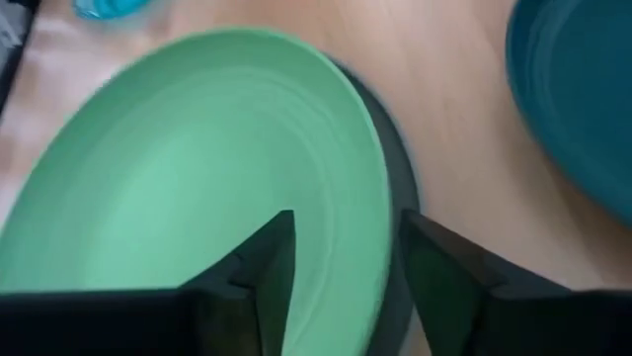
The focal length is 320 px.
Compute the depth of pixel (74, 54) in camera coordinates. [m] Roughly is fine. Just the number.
0.36
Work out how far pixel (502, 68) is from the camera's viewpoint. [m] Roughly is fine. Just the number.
0.18
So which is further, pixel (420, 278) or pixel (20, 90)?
pixel (20, 90)
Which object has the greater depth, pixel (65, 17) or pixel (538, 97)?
pixel (65, 17)
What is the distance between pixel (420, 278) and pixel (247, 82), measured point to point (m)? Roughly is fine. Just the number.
0.16
